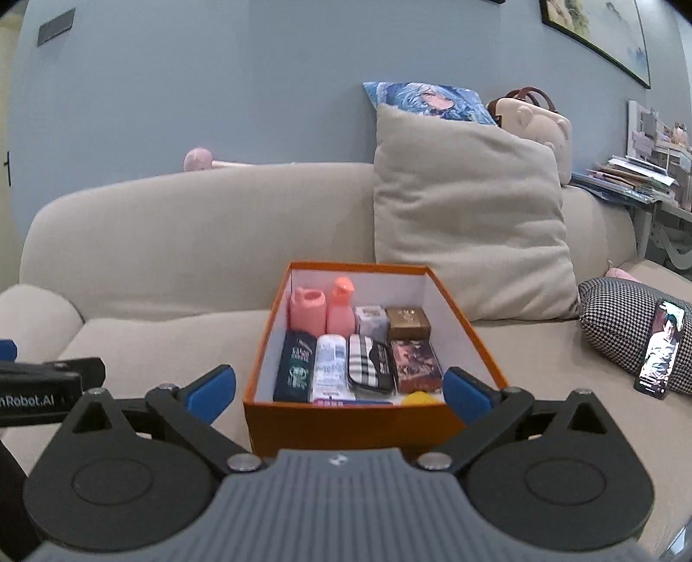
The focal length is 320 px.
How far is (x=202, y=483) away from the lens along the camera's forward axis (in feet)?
0.156

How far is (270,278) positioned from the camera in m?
0.567

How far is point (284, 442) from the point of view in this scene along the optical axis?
0.228 metres

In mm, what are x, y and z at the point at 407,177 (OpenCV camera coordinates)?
(93, -192, 492)

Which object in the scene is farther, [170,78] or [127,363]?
[170,78]

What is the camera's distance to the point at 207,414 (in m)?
0.102

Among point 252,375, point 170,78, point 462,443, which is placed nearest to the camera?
point 462,443

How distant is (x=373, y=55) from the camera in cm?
60.5

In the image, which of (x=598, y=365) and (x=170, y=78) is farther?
(x=170, y=78)

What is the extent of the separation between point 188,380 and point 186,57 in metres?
0.715

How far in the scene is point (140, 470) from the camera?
4.7 centimetres

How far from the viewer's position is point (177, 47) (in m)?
0.520

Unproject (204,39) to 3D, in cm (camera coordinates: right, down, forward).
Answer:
(-34.0, -60.3, 52.7)

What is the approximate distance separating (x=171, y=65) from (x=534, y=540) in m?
0.899

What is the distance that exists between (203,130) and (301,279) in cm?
48.7

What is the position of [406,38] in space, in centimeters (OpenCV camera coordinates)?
(13.8, -61.7, 58.8)

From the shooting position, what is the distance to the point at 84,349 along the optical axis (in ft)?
1.376

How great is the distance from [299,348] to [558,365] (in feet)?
1.223

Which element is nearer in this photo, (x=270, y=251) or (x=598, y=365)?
(x=598, y=365)

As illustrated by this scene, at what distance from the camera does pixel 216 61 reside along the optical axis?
0.560 meters

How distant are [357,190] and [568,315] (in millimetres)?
459

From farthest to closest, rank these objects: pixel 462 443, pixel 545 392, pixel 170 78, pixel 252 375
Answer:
pixel 170 78, pixel 545 392, pixel 252 375, pixel 462 443

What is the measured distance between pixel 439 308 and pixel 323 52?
24.76 inches
